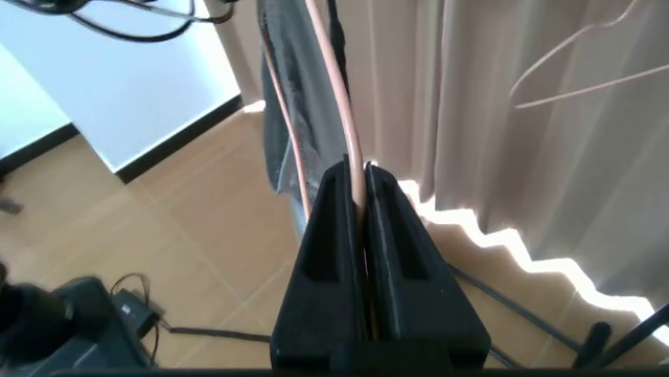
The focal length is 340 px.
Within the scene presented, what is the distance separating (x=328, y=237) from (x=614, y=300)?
1.185 meters

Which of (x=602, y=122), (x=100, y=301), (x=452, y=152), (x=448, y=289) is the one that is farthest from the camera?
(x=452, y=152)

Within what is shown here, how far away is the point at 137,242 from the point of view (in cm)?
149.2

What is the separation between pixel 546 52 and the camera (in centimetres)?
66.6

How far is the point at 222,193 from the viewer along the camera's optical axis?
1559mm

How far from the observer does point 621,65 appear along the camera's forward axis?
606 millimetres

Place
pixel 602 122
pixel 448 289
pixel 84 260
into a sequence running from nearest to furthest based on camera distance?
1. pixel 448 289
2. pixel 602 122
3. pixel 84 260

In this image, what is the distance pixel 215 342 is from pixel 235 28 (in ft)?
3.735

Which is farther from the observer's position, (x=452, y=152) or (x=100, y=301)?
(x=452, y=152)

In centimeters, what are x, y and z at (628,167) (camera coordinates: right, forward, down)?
(64.0, 72.0, -4.6)

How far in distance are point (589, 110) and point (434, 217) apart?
59.3cm

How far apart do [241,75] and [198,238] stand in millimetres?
746

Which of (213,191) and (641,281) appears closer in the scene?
(641,281)

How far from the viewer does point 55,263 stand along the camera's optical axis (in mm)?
1501

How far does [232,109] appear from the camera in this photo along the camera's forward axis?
6.269ft

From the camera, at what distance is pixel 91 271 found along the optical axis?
4.698 feet

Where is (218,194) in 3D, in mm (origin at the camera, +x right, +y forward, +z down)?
(-524, 1560, 26)

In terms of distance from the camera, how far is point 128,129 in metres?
1.746

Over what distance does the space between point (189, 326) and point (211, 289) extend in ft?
0.467

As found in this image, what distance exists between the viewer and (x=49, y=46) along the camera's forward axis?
4.506 feet

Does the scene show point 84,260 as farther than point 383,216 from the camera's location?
Yes

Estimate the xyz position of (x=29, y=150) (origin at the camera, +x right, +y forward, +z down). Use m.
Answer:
(-1.823, 2.007, -0.230)

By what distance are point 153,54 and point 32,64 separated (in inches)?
18.88
